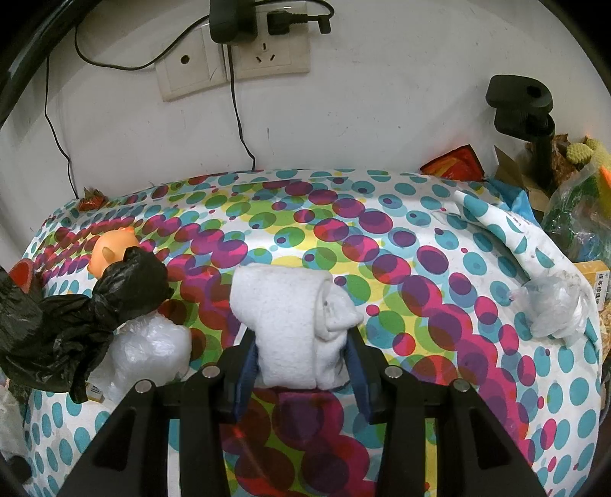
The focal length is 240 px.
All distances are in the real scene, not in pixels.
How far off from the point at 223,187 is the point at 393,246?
0.192 metres

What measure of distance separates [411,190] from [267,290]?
0.652 ft

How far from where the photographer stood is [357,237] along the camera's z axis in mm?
181

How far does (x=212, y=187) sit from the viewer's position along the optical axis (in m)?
0.251

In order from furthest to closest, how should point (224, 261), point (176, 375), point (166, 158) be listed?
1. point (166, 158)
2. point (224, 261)
3. point (176, 375)

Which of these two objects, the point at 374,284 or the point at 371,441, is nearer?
the point at 371,441

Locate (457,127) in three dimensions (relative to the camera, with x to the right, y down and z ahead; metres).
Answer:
(0.183, -0.161, 0.195)

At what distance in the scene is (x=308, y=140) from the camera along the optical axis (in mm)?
236

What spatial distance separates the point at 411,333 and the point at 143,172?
0.372 m

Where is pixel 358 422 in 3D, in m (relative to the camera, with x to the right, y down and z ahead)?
(0.029, 0.080, 0.096)

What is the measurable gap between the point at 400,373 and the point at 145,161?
0.361m

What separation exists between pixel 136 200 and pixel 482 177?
478 mm

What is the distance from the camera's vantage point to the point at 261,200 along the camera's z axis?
0.739ft

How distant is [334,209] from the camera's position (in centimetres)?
20.6

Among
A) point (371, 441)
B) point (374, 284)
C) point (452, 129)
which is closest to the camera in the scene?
point (371, 441)

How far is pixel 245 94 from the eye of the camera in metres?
0.195

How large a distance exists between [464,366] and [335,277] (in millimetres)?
104

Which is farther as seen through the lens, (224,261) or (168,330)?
(224,261)

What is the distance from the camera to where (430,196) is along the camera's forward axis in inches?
8.41

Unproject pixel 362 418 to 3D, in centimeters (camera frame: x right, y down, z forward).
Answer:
(3.1, 7.8, 9.7)

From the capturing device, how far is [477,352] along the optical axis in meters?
0.108

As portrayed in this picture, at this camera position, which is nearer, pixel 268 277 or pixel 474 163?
pixel 268 277

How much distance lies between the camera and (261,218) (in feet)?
0.674
